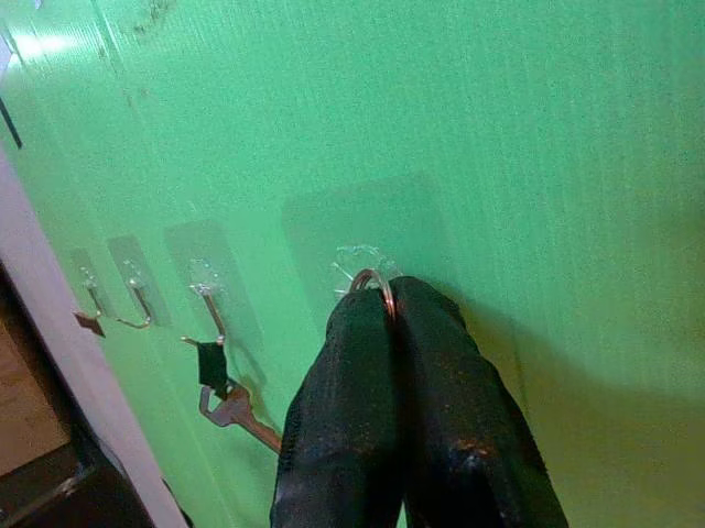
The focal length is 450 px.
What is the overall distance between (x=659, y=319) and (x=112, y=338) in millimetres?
370

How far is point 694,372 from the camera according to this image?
0.07 m

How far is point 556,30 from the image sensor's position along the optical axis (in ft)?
0.21

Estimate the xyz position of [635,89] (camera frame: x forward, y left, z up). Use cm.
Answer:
(6.0, -3.9, 2.3)

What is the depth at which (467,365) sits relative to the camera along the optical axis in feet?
0.24

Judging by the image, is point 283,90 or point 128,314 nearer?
point 283,90

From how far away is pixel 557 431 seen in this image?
0.09 metres

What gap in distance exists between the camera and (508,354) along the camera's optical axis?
0.09 metres

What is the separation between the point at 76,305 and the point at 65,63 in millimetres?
282

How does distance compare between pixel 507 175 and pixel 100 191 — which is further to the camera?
pixel 100 191

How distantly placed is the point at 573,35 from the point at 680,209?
0.095ft

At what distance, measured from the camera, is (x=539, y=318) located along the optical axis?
0.08 m

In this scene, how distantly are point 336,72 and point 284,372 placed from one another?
11.1 cm

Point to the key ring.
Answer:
(372,275)

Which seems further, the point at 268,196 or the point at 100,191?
the point at 100,191

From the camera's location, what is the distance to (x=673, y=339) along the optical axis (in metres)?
0.07

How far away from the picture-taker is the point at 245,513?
0.28 m

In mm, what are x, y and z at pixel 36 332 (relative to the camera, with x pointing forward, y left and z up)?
(737, 529, -127)
